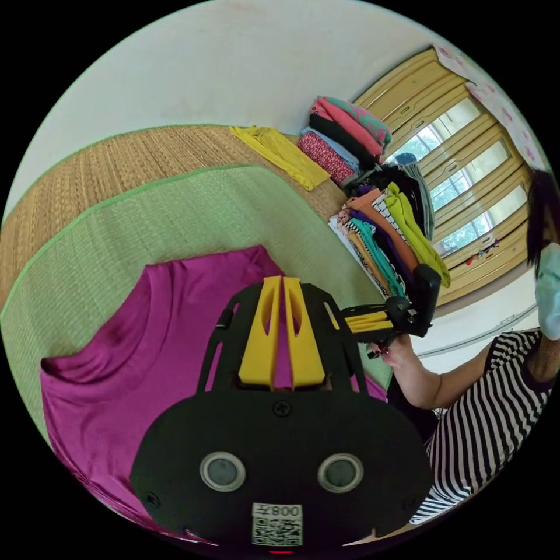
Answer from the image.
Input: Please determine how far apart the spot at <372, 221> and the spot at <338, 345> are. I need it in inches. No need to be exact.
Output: 17 in.
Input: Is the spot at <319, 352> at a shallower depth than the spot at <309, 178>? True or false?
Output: True.
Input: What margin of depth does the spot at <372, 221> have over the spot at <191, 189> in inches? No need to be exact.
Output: 6 in.
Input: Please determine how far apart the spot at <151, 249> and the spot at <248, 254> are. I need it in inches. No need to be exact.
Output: 6 in.
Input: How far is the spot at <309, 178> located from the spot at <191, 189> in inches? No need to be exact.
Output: 16 in.
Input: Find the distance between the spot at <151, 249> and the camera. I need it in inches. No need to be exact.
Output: 7 in.
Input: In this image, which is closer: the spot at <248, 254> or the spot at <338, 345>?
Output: The spot at <338, 345>.
